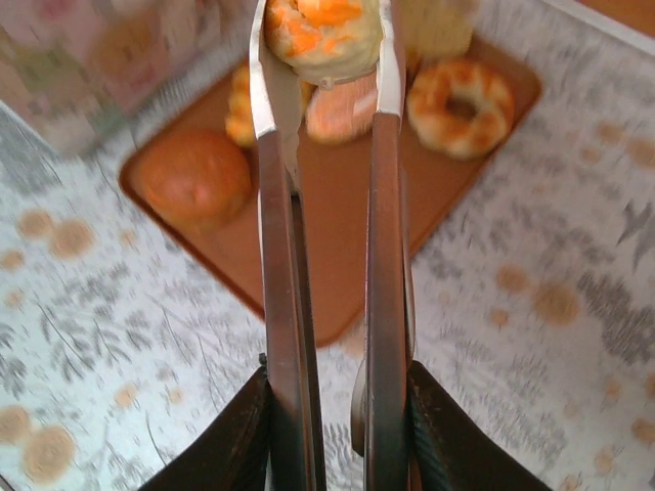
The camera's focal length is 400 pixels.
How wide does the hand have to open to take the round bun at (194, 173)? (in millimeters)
The round bun at (194, 173): about 88 mm.
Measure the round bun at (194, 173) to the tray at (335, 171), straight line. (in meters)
My estimate is 0.130 m.
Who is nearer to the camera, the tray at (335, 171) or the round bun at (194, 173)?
The round bun is the nearer one.
